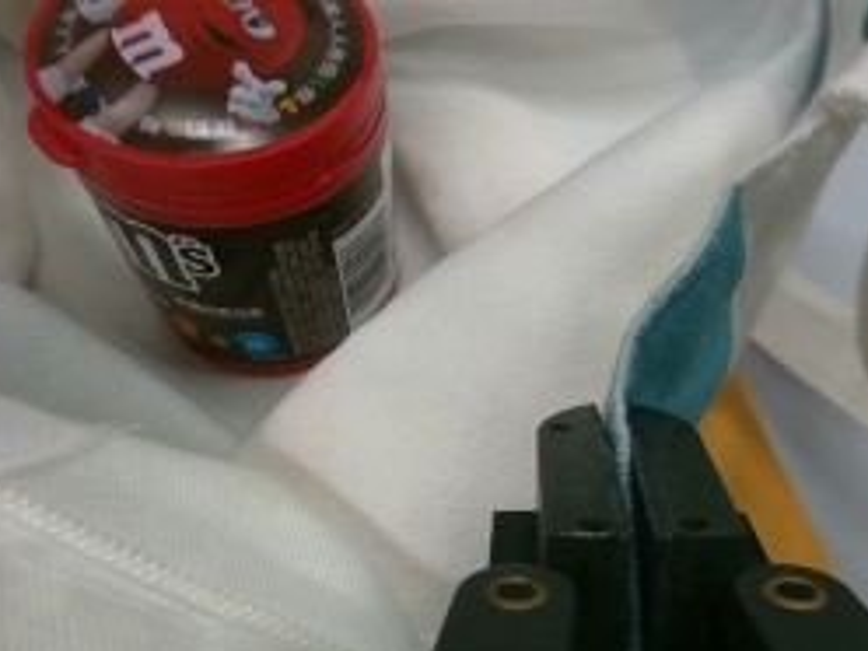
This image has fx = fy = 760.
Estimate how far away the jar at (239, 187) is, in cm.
14.1
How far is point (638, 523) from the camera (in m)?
0.084
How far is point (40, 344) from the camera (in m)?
0.150
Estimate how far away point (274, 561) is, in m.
0.103
